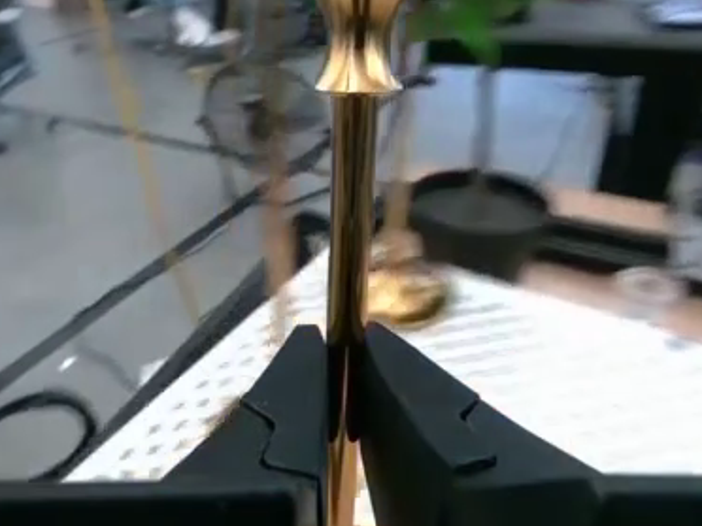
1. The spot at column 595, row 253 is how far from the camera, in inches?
24.2
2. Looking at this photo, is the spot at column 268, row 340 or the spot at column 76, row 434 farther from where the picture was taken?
spot at column 76, row 434
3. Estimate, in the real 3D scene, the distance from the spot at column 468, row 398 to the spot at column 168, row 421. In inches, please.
8.4
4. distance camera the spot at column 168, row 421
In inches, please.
10.3
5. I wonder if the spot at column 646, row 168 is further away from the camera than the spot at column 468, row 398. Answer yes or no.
Yes.
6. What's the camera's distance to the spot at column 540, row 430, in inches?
10.5
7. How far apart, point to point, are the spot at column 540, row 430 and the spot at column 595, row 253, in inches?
15.3
